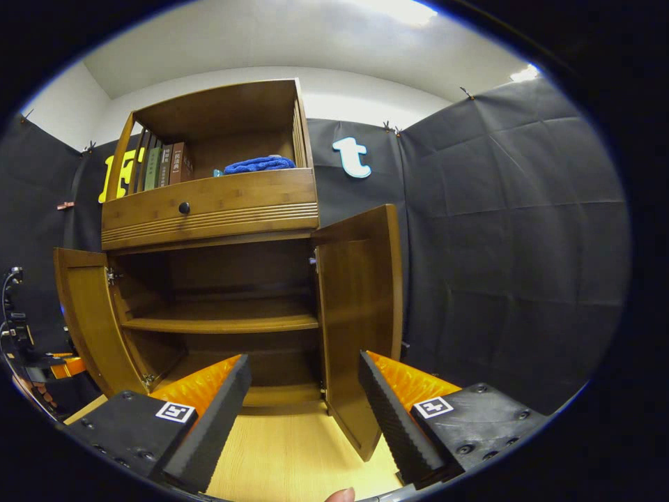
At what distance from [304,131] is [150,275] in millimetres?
681

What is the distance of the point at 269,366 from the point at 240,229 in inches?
22.90

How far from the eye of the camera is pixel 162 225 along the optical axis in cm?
36.8

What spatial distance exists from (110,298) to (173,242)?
26.3cm

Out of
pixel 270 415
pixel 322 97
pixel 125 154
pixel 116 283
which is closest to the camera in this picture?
pixel 116 283

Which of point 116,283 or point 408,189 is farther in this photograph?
point 408,189

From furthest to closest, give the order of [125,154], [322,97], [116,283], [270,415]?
[322,97] > [125,154] > [270,415] > [116,283]

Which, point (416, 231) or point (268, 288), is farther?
point (416, 231)

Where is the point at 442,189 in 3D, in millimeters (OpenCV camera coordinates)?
(544, -341, 975)

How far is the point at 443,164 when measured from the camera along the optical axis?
0.95 meters

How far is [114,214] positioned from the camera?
0.33 m

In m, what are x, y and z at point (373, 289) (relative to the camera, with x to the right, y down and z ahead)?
(0.044, 0.047, 0.238)

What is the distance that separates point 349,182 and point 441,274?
2.254ft

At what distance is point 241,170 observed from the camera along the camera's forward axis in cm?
48.2

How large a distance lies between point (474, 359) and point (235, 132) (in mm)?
1491

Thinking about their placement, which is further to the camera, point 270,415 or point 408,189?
point 408,189

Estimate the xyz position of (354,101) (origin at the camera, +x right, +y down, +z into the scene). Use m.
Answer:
(0.183, -1.133, 1.185)

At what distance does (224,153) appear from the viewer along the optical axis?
0.72 metres

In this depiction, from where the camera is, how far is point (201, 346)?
27.55 inches

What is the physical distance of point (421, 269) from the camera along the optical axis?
113.0 centimetres

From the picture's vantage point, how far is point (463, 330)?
849mm

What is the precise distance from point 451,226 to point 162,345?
1.30 metres

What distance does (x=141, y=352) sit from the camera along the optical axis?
394 mm
